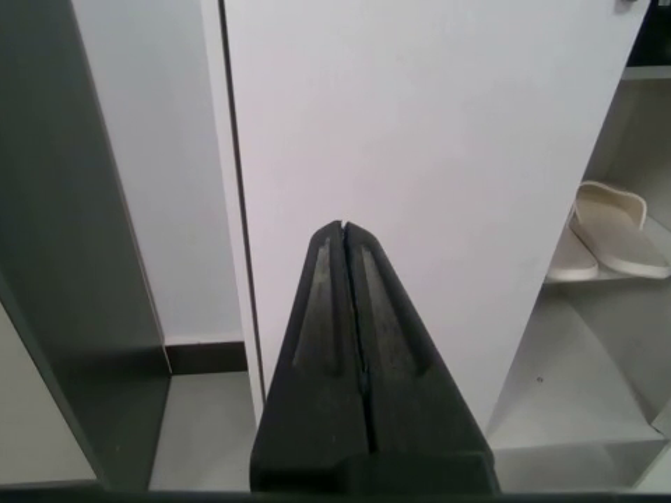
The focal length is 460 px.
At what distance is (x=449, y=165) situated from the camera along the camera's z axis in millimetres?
313

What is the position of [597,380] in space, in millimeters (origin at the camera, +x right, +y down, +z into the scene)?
(337, 168, 630)

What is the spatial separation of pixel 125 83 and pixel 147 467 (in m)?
0.50

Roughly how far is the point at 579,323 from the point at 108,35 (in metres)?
0.71

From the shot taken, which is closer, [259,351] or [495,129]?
[495,129]

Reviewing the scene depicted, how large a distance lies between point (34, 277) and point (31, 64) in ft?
0.57

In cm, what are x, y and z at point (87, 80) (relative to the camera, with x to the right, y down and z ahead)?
(-25.9, -17.8, 47.4)

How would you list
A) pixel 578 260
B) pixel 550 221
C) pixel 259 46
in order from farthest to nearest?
pixel 578 260 > pixel 550 221 > pixel 259 46

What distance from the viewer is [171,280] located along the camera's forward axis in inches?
25.73

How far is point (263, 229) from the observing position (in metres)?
0.32

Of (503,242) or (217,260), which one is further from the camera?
(217,260)

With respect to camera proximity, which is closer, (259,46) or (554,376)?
(259,46)

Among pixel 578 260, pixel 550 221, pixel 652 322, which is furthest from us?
pixel 652 322

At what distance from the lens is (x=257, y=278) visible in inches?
13.69

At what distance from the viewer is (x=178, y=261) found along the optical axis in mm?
636

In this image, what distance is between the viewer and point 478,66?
0.28 meters

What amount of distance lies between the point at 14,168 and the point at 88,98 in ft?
0.53

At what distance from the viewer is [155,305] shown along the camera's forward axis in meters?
0.69

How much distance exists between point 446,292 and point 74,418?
1.186ft

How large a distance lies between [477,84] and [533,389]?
0.46 meters

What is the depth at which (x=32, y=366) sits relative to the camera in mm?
379

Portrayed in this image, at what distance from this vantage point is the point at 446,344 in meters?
0.42

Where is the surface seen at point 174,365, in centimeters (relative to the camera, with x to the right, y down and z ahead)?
(-26.5, 18.5, 74.7)
